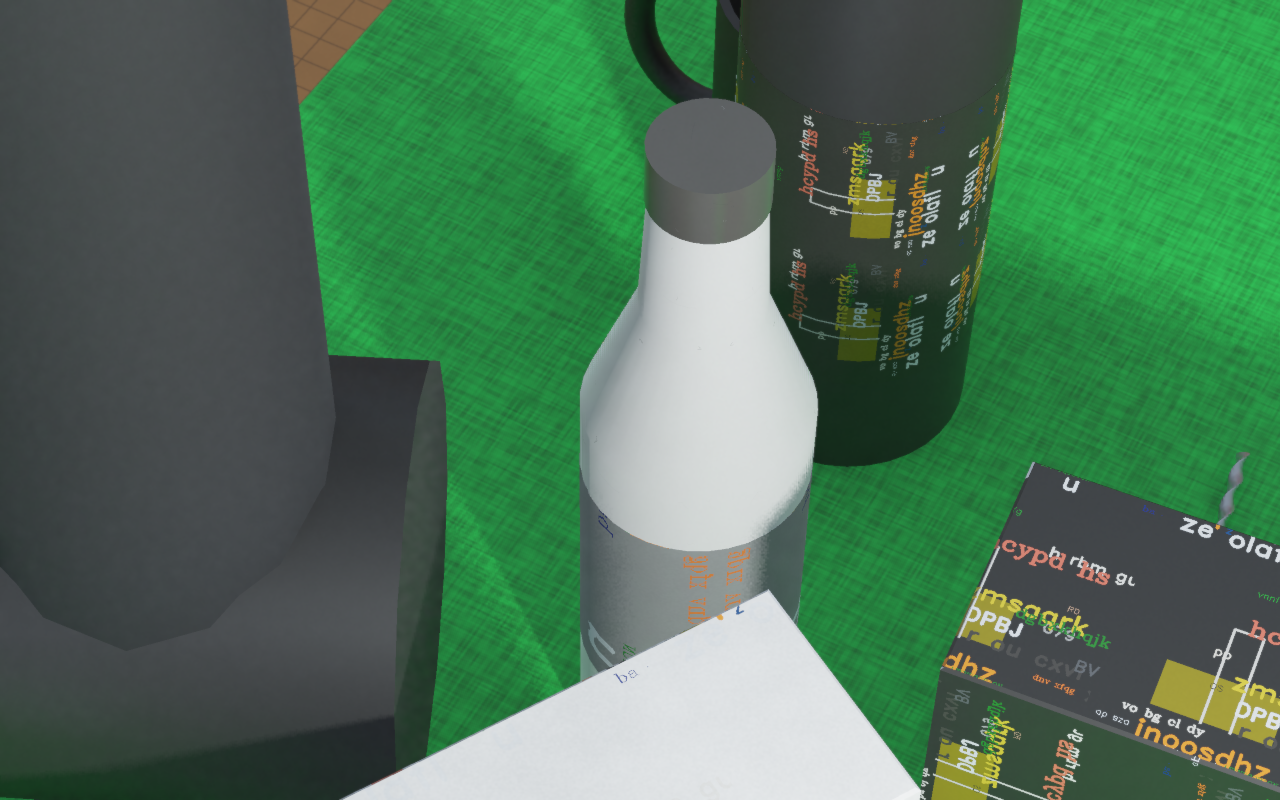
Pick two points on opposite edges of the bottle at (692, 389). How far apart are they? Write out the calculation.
Actual size ~ 5.8 cm
Opposite edges: (581, 389), (815, 389)
Size in pixels = 815 - 581 = 234 px
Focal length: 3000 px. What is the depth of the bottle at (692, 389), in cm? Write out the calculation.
Depth = focal length * actual size / size in pixels = 3000 * 5.8 / 234 = 74.4 cm
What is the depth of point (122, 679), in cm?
61.5
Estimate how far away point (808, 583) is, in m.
0.889
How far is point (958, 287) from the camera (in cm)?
86.9
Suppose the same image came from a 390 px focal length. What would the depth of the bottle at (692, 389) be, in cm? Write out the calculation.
Depth = focal length * actual size / size in pixels = 390 * 5.8 / 234 = 9.7 cm
